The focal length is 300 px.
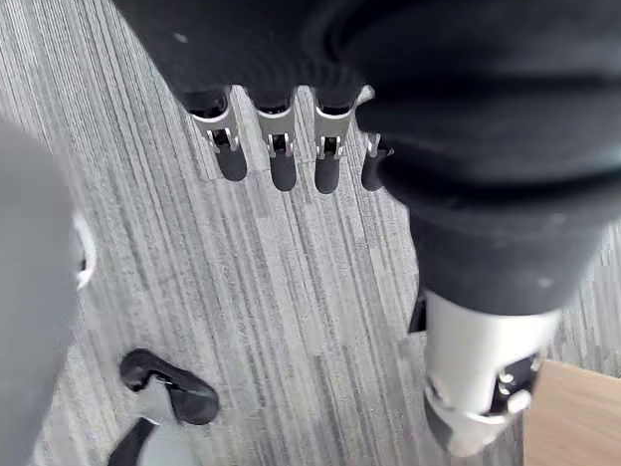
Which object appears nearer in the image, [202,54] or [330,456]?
[202,54]

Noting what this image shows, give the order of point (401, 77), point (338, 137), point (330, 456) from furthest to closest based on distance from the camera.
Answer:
point (330, 456) → point (338, 137) → point (401, 77)

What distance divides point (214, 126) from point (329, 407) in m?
0.690

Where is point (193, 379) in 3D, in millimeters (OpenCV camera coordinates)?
(-210, 264, 539)

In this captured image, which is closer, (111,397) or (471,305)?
(471,305)

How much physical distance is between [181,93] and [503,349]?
101 millimetres

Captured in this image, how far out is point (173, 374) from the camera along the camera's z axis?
524 mm

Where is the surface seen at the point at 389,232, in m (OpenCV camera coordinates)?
(0.200, -0.001, 0.754)

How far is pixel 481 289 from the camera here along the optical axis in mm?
60

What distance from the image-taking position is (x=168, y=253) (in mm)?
541

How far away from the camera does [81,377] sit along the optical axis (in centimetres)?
48.1

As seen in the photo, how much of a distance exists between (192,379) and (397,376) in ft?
1.582

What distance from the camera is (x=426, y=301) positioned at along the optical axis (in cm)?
7.5

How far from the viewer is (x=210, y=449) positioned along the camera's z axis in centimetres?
55.0

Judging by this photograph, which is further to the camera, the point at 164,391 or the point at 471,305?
the point at 164,391

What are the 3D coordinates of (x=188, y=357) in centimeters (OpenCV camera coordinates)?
(-22.0, 22.6, 54.2)

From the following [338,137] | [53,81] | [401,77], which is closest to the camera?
[401,77]

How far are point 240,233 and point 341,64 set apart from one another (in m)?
0.552

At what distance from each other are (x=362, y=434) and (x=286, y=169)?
0.733 m

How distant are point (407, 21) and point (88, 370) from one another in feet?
2.064

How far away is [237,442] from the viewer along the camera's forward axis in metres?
0.571

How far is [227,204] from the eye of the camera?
0.587 m

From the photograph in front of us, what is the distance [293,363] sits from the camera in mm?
624
